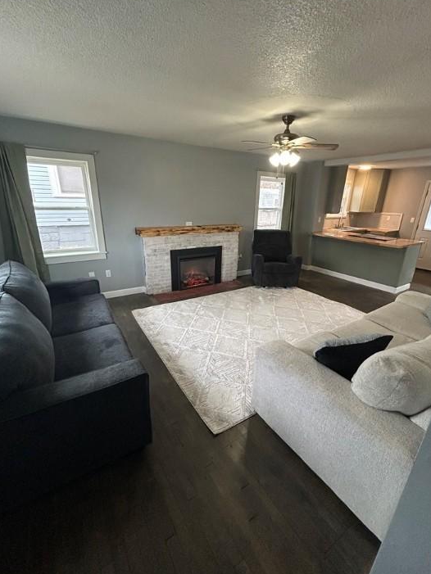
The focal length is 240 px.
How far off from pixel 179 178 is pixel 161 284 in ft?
5.95

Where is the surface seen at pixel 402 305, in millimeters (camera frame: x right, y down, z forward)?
(2101, 204, 2694)

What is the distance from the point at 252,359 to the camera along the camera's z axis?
8.23 ft

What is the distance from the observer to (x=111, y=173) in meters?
3.61

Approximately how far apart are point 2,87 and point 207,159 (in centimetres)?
282

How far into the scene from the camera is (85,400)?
127 centimetres

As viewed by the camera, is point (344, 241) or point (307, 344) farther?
point (344, 241)

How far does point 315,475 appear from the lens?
4.74ft

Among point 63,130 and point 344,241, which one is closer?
point 63,130

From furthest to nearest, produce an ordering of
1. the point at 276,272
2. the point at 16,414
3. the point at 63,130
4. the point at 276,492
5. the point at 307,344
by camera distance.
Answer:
the point at 276,272
the point at 63,130
the point at 307,344
the point at 276,492
the point at 16,414

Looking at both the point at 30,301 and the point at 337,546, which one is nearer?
the point at 337,546

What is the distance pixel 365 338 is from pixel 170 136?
11.9 ft

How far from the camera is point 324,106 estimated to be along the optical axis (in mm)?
2265

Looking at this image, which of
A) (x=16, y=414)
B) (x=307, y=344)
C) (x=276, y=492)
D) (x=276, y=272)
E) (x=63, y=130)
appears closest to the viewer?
(x=16, y=414)

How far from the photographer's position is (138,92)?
82.1 inches

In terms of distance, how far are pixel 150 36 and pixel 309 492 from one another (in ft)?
8.79

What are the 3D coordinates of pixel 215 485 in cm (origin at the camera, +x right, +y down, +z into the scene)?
(0, 114, 139)

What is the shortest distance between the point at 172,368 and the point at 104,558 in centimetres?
135

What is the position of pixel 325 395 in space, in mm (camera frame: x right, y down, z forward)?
(585, 578, 1275)

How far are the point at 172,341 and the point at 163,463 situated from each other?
140cm

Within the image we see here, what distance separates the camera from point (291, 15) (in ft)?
3.81

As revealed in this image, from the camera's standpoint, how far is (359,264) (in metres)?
4.91

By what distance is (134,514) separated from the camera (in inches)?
49.2
